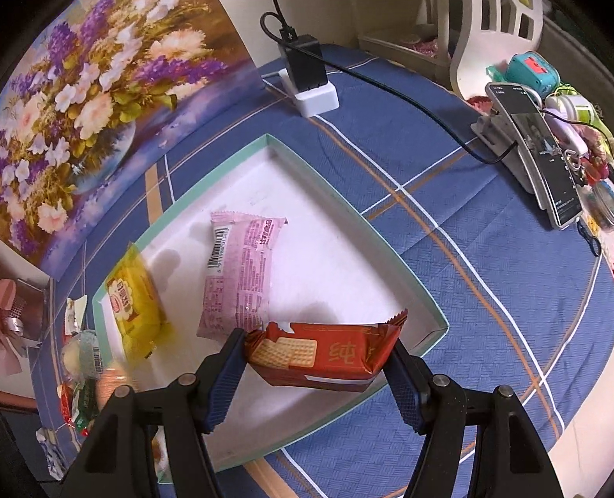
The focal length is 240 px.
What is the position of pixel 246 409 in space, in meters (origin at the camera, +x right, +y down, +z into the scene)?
(-0.048, 0.124, 0.151)

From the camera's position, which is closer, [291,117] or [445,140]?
[445,140]

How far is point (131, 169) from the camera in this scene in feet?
0.978

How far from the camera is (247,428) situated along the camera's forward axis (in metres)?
0.145

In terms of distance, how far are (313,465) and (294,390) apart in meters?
0.066

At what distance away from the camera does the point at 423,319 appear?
0.479 ft

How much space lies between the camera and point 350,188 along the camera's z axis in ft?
0.674

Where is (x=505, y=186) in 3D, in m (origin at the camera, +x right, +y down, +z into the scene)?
(0.194, -0.067, 0.171)

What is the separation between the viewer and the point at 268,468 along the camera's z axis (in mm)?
128

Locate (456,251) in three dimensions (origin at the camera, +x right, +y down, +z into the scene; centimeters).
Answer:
(11.7, 0.0, 16.2)

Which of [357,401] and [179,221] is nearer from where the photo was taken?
[357,401]

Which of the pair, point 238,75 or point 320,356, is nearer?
point 320,356

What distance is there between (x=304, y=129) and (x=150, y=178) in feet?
0.802

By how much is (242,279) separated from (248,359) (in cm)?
6.8

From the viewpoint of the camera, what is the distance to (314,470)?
4.77 inches

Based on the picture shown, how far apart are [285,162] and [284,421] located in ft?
0.752

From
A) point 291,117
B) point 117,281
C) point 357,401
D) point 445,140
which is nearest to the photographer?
point 357,401

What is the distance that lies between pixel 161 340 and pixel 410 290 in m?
0.221

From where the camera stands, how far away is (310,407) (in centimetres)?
14.3

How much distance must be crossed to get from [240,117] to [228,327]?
28.6 cm

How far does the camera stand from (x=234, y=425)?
0.147m

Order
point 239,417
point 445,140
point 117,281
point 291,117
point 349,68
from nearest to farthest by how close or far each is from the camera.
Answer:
point 239,417 → point 117,281 → point 445,140 → point 291,117 → point 349,68

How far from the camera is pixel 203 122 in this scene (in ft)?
1.036
